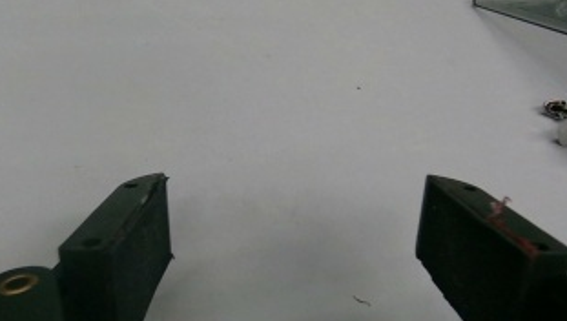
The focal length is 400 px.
The point at (x=447, y=212) sits 3.4 in from the camera.
From the viewpoint of this photo, the point at (x=321, y=152) is 5.9 in away.
The image puts the point at (x=241, y=283) at a depth of 4.4 in.
Relative to the camera, the point at (x=64, y=30) sits at a depth of 6.4 in.
The distance from the camera to the point at (x=37, y=130) is 5.1 in.
The camera is separated from the point at (x=276, y=161) by 5.6 in.
The 3D distance between the point at (x=37, y=130) and the point at (x=520, y=166) comes to 7.2 in.
The image puts the point at (x=520, y=166) at a depth of 6.5 in.
